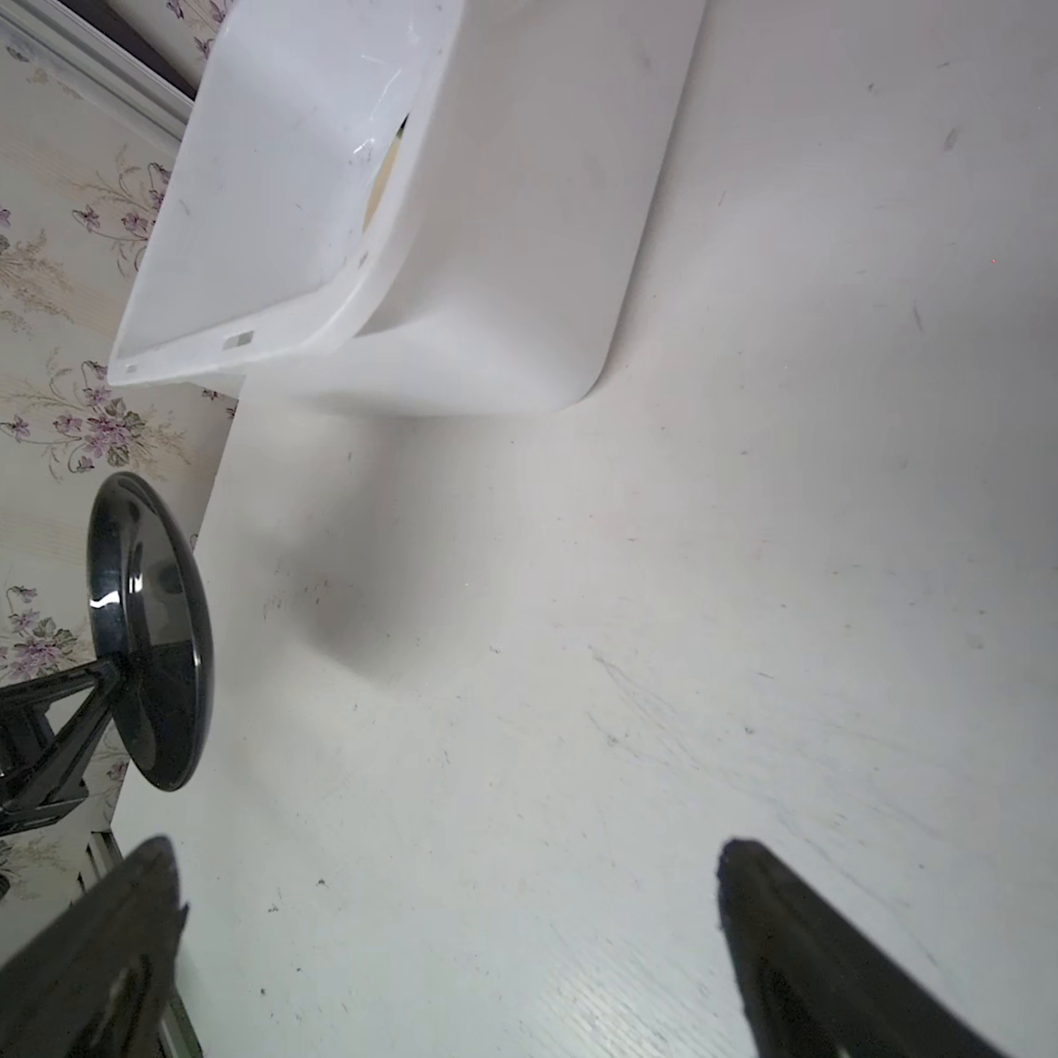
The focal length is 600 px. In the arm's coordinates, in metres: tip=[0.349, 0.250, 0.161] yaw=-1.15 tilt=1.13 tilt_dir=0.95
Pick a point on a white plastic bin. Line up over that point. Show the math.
White plastic bin: at (441, 305)
Going straight down, the gripper lands at: (788, 842)
Gap right in the picture ≈ -0.040 m
Gap up in the picture ≈ 0.163 m
Picture right, in the arm's axes = (cos(yaw), sin(yaw)) = (cos(-1.15), sin(-1.15)) = (0.408, -0.913)
Picture up, in the arm's axes = (-sin(yaw), cos(yaw)) = (0.913, 0.408)
Move = gap right · picture right + gap up · picture up = -0.040 · (0.408, -0.913) + 0.163 · (0.913, 0.408) = (0.132, 0.103) m
Target = tip + move = (0.349, 0.250) + (0.132, 0.103) = (0.481, 0.353) m
Distance to move = √(0.132² + 0.103²) = 0.167 m
Lined up before moving (within 0.02 m)? 0.167 ≥ 0.02, so no
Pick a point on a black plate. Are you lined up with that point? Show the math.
Black plate: at (150, 624)
Going straight down, the gripper lands at: (788, 842)
Gap right in the picture ≈ -0.256 m
Gap up in the picture ≈ 0.098 m
Picture right, in the arm's axes = (cos(yaw), sin(yaw)) = (cos(-1.15), sin(-1.15)) = (0.408, -0.913)
Picture up, in the arm's axes = (-sin(yaw), cos(yaw)) = (0.913, 0.408)
Move = gap right · picture right + gap up · picture up = -0.256 · (0.408, -0.913) + 0.098 · (0.913, 0.408) = (-0.015, 0.274) m
Target = tip + move = (0.349, 0.250) + (-0.015, 0.274) = (0.334, 0.524) m
Distance to move = √((-0.015)² + 0.274²) = 0.274 m
Lined up (within 0.02 m)? 0.274 ≥ 0.02, so no
